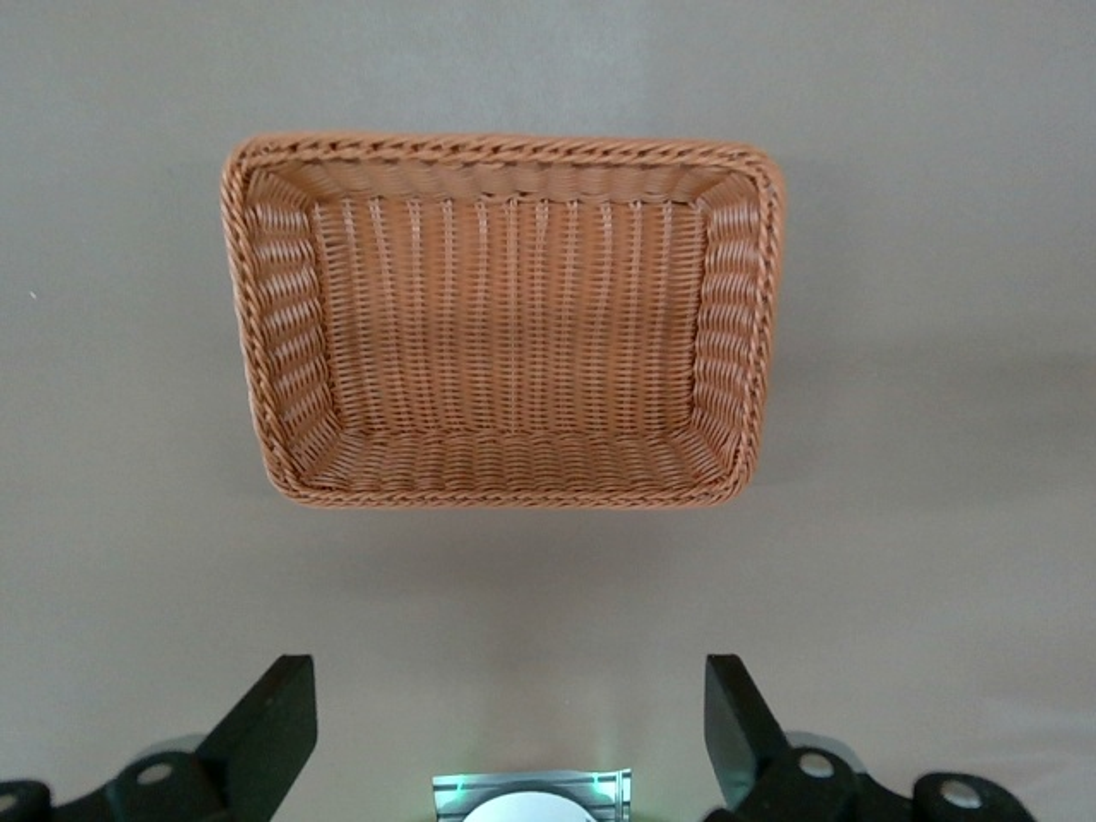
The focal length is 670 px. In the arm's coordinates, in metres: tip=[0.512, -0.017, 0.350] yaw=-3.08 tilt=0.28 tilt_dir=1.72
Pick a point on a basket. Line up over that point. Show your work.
Basket: at (506, 319)
Going straight down, the gripper lands at: (524, 332)
Error right in the picture ≈ -0.013 m
Error up in the picture ≈ 0.010 m
Picture right, in the arm's axes = (cos(yaw), sin(yaw)) = (cos(-3.08), sin(-3.08)) = (-0.998, -0.062)
Picture up, in the arm's axes = (-sin(yaw), cos(yaw)) = (0.062, -0.998)
Move = error right * picture right + error up * picture up = -0.013 * (-0.998, -0.062) + 0.010 * (0.062, -0.998) = (0.014, -0.009) m
New position = tip + move = (0.512, -0.017) + (0.014, -0.009) = (0.526, -0.026) m
Length of the move = sqrt(0.014^2 + (-0.009)^2) = 0.017 m
Lined up before the move (within 0.02 m)? 0.017 < 0.02, so yes
